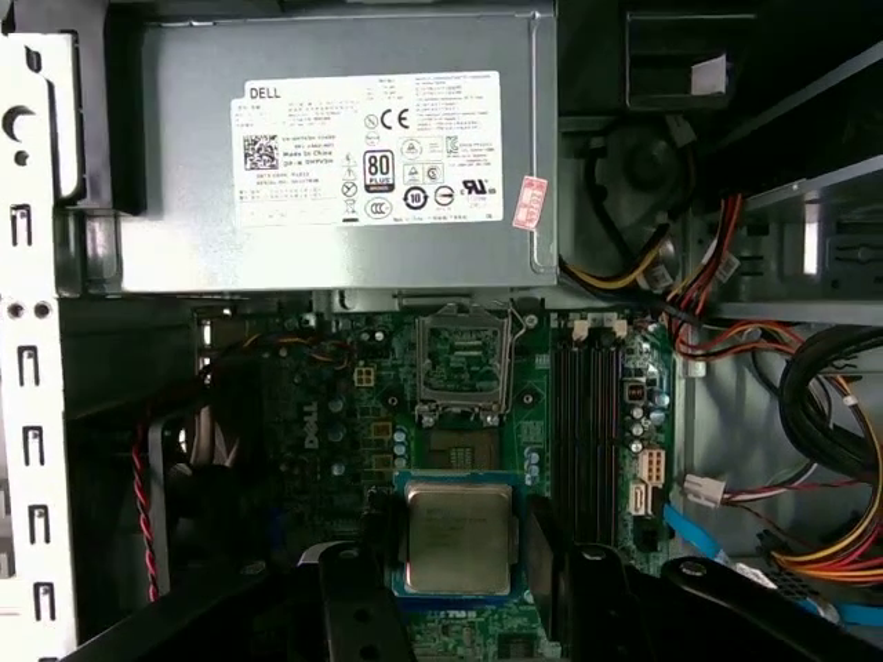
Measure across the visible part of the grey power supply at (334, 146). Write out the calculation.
Real size ≈ 11.8 cm
Endpoints: (147, 150), (555, 143)
Size in pixels = √((555 − 147)² + (150 − 143)²) = 408 px
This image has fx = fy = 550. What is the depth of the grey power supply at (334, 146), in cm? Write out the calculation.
Distance from the camera = focal length × real size / size in pixels = 550 × 11.8 / 408 = 15.9 cm
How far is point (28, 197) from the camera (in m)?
0.145
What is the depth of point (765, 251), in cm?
30.3
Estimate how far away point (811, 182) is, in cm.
21.2
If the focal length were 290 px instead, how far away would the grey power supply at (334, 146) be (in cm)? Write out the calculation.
Distance from the camera = focal length × real size / size in pixels = 290 × 11.8 / 408 = 8.4 cm
